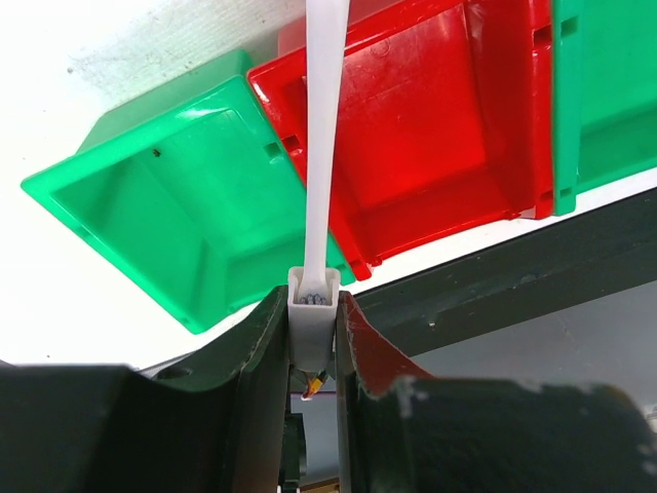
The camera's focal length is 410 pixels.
Depth estimate for the spot at (48, 243), please.
(A) 313 mm
(B) 212 mm
(C) 144 mm
Answer: A
What's farther from the viewpoint: the spot at (279, 198) or the spot at (498, 70)?
(A) the spot at (279, 198)
(B) the spot at (498, 70)
Answer: A
In terms of distance to the camera, which is greater: the spot at (296, 269) or the spot at (410, 298)?
(A) the spot at (410, 298)
(B) the spot at (296, 269)
Answer: A
